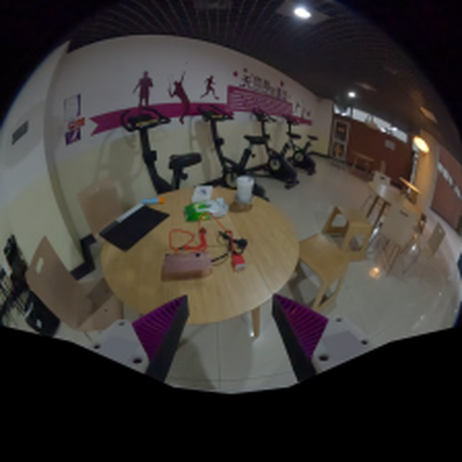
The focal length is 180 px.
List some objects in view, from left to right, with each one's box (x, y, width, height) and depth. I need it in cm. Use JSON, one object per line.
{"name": "wooden chair", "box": [78, 177, 46, 64], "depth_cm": 126.5}
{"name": "black folder", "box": [99, 206, 70, 46], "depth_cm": 75.7}
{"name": "black exercise bike", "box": [120, 107, 82, 87], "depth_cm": 144.4}
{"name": "pink case", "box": [163, 252, 49, 28], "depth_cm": 57.0}
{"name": "green tissue pack", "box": [184, 202, 26, 19], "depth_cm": 85.7}
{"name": "black exercise bike", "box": [198, 105, 68, 93], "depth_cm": 211.0}
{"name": "red charger", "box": [233, 254, 12, 16], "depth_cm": 62.1}
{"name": "white cup", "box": [237, 175, 17, 29], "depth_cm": 87.8}
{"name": "black exercise bike", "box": [252, 109, 47, 81], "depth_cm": 351.9}
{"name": "black exercise bike", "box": [283, 116, 35, 59], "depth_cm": 424.9}
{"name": "wooden chair", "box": [299, 233, 50, 78], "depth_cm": 111.0}
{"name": "wooden chair", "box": [322, 206, 49, 56], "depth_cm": 150.1}

